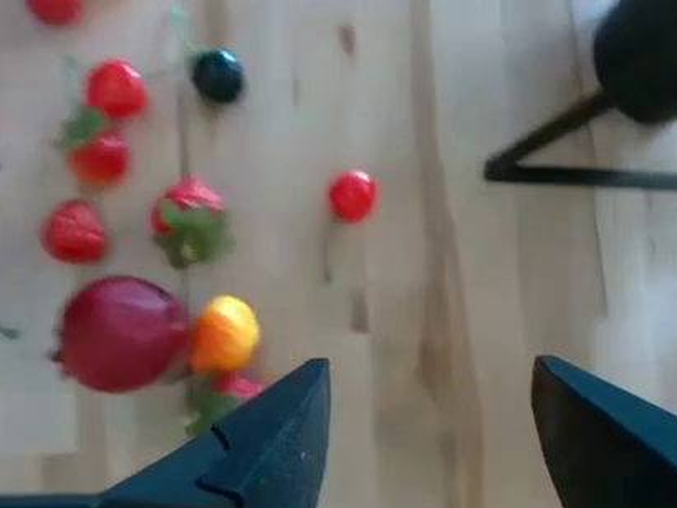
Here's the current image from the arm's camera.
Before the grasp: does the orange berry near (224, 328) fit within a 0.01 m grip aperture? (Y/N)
N

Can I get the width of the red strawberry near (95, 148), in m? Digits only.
0.032

